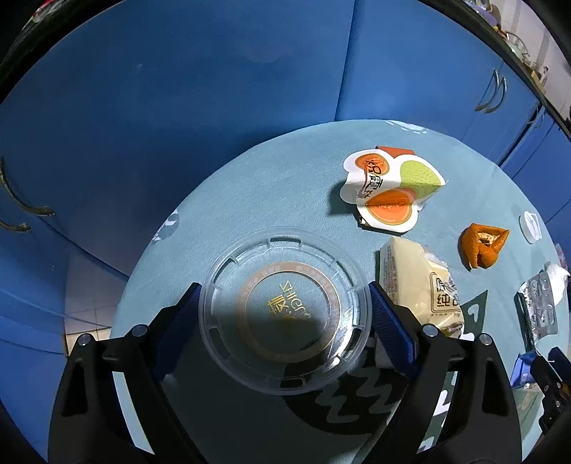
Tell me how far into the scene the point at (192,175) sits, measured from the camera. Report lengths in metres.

Approximately 0.202 metres.

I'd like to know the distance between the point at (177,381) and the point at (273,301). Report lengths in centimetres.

Approximately 7.5 centimetres.

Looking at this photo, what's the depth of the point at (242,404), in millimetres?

Approximately 88 millimetres.

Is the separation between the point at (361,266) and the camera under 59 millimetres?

No.

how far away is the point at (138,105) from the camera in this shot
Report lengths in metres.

Approximately 0.117 metres.

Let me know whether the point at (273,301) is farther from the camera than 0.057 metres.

Yes.

